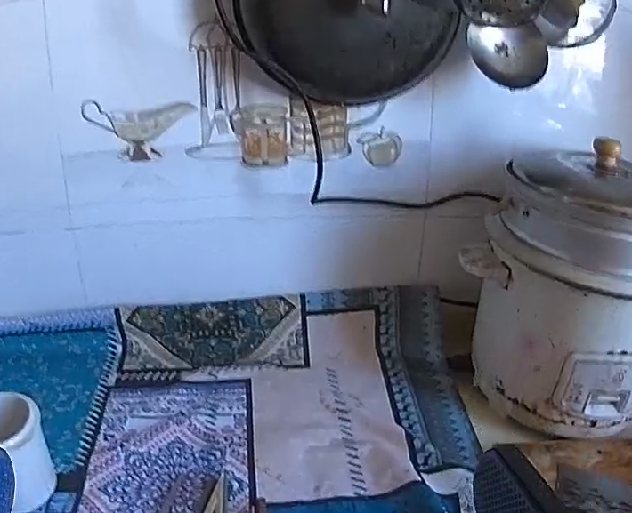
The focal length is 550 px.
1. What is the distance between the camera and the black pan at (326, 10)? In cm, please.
49.8 cm
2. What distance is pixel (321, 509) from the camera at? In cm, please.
46.8 cm
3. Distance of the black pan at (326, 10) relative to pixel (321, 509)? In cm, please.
47.3 cm
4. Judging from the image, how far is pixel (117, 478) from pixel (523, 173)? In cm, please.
51.7 cm
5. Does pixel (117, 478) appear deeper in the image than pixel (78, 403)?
no
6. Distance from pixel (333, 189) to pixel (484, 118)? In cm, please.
20.8 cm
